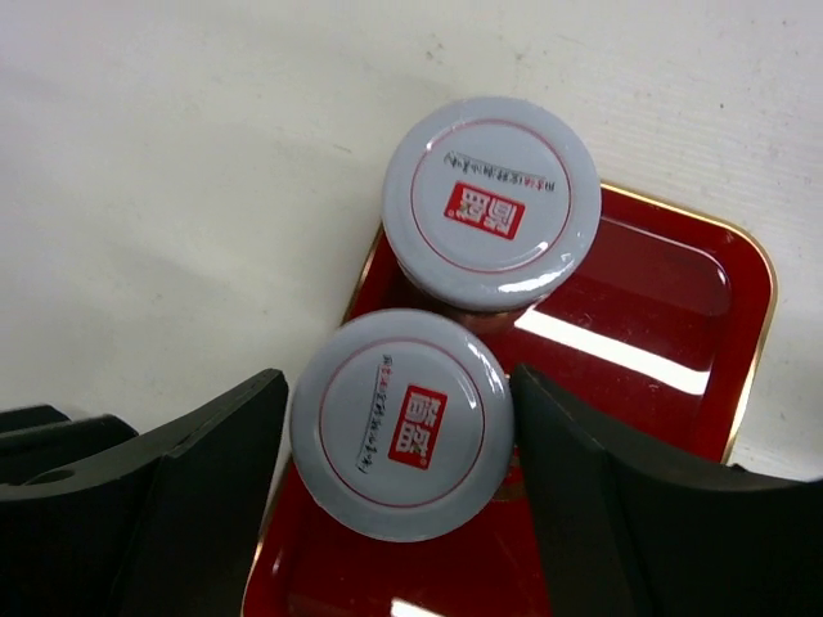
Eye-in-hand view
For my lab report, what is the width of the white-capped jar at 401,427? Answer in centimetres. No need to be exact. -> 6 centimetres
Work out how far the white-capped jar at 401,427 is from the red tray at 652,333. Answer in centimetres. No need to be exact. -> 15 centimetres
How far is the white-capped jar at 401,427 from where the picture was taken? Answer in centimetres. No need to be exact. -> 13 centimetres
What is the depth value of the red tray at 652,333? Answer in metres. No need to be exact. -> 0.23 metres
